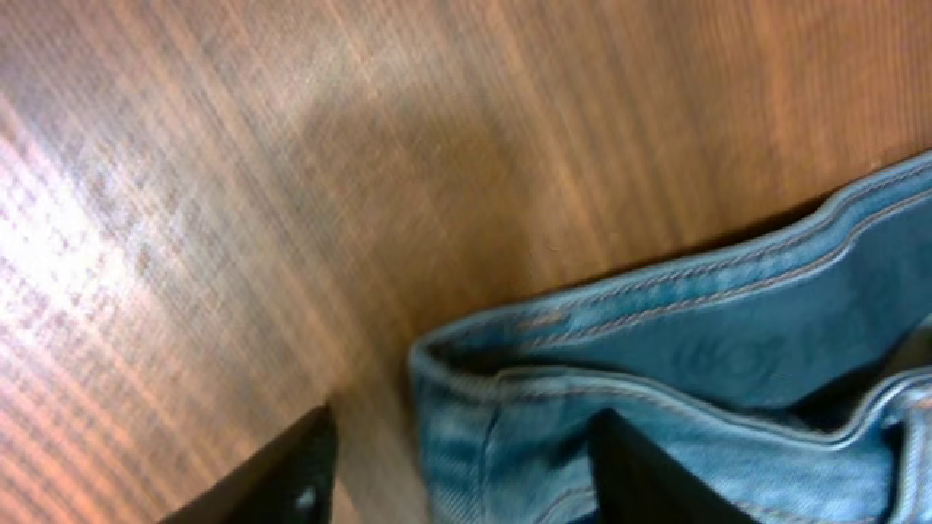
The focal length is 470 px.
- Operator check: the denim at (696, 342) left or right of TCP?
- Right
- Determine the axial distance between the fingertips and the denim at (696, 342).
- 0.020 m
